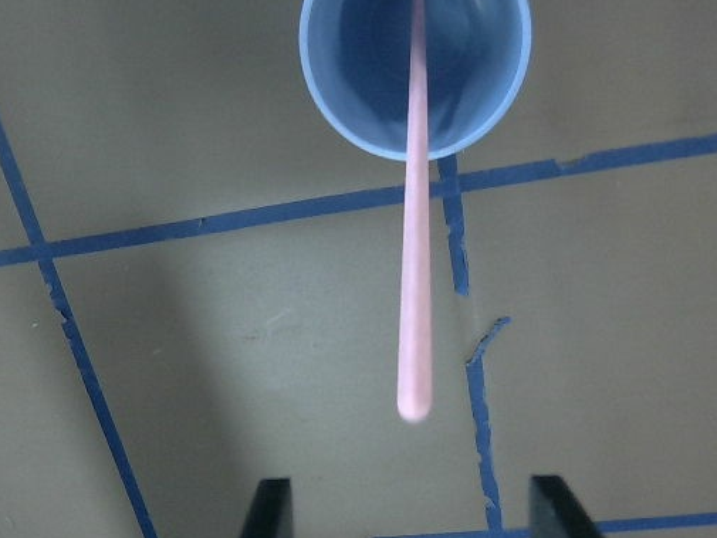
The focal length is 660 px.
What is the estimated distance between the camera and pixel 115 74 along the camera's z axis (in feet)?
1.133

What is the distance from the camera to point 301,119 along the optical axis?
0.344 m

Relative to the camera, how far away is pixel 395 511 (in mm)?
436

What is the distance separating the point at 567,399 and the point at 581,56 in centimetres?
19.5

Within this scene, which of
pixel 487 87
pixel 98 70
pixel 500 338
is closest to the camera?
pixel 487 87

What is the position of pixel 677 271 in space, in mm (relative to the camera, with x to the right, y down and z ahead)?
(172, 2, 354)

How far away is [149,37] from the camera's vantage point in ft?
1.103

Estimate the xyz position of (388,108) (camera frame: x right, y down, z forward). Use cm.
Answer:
(1.3, -7.2, 29.7)

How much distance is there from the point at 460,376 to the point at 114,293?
0.213 m

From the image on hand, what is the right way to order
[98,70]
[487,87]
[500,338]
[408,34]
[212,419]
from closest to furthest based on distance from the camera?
[487,87] < [408,34] < [98,70] < [500,338] < [212,419]

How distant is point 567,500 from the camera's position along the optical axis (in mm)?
139

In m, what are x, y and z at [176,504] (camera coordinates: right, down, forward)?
(-0.125, 0.162, 0.454)

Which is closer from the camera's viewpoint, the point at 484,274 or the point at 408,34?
the point at 408,34

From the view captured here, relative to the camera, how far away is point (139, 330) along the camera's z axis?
1.326ft

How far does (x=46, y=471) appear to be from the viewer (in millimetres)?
456

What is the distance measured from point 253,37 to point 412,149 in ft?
0.495

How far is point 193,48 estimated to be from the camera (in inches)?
13.24

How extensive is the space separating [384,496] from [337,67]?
0.930 feet

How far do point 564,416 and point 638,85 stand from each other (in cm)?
19.3

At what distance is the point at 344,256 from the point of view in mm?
371

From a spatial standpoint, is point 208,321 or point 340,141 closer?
point 340,141

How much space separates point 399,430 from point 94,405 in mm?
198

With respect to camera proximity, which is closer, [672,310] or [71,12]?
[71,12]
